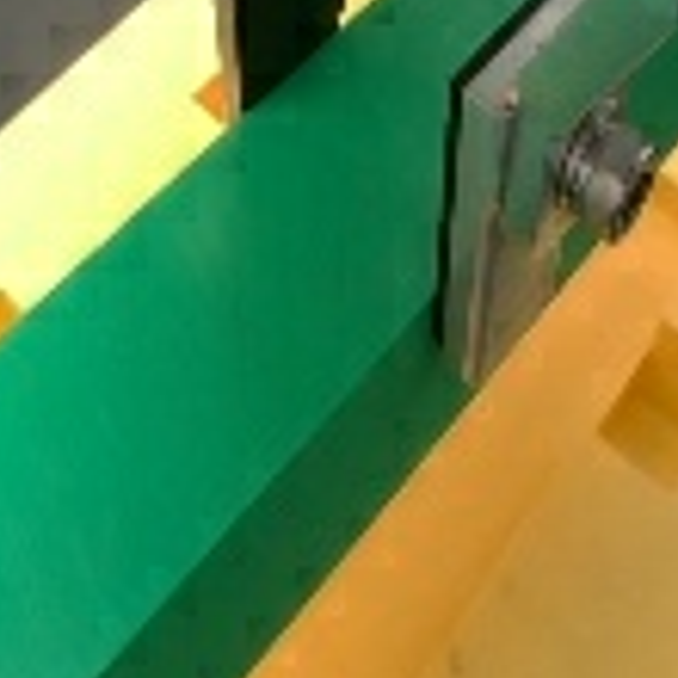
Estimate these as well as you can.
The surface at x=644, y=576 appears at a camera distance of 207 mm.
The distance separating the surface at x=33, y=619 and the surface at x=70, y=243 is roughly 163 mm.
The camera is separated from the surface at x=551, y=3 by 112 mm.
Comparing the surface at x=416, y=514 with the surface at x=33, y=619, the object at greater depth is the surface at x=416, y=514.
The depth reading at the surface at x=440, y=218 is 126 mm.
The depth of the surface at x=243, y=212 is 136 mm.
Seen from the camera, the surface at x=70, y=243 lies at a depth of 259 mm.
